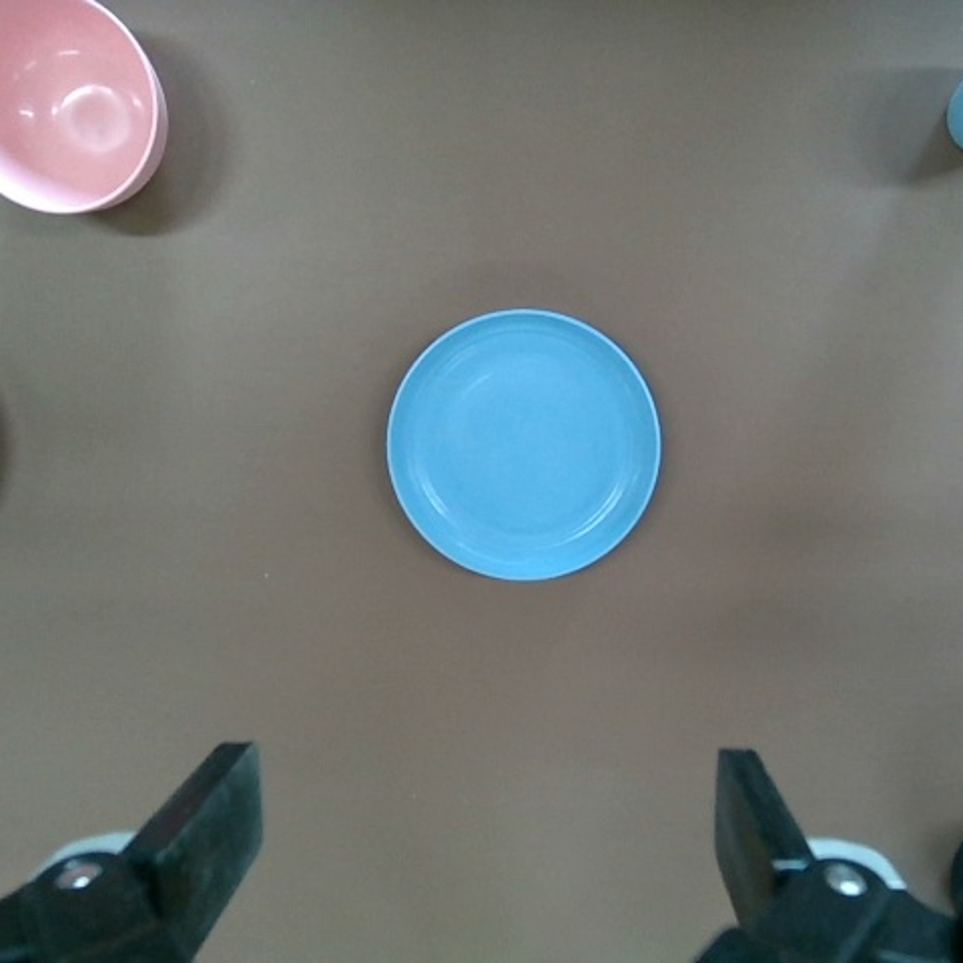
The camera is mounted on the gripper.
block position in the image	Block not found.
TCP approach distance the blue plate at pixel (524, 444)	0.429 meters.
